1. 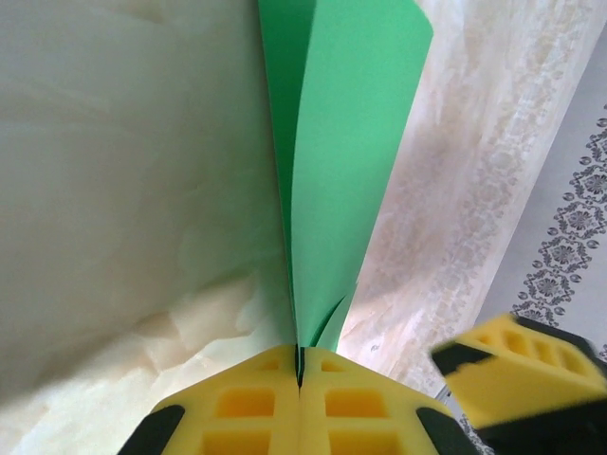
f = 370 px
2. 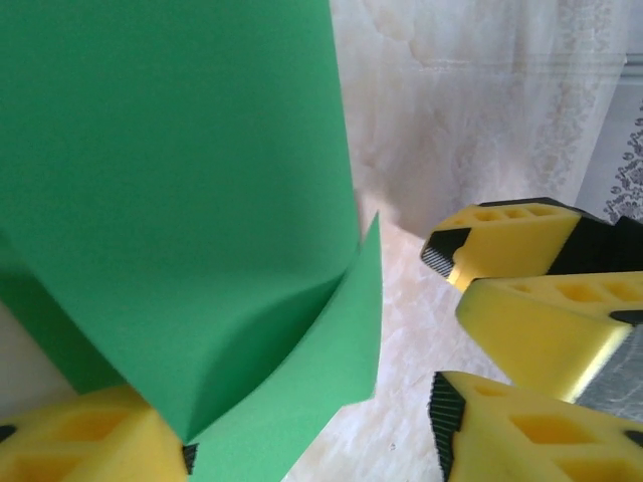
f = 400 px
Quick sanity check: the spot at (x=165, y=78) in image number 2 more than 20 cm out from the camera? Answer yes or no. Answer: No.
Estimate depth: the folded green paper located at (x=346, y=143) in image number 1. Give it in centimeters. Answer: About 12.4 cm.
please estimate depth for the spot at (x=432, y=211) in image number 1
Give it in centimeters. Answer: About 22.8 cm.
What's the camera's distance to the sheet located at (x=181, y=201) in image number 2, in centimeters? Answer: About 8.6 cm.
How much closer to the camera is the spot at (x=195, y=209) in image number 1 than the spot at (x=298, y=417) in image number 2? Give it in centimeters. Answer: 6.1 cm.
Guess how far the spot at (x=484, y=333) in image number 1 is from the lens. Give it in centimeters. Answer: About 14.4 cm.
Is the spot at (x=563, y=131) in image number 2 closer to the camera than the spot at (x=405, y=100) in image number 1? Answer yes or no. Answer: No.
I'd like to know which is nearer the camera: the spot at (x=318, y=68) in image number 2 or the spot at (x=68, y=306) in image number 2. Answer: The spot at (x=68, y=306) in image number 2.
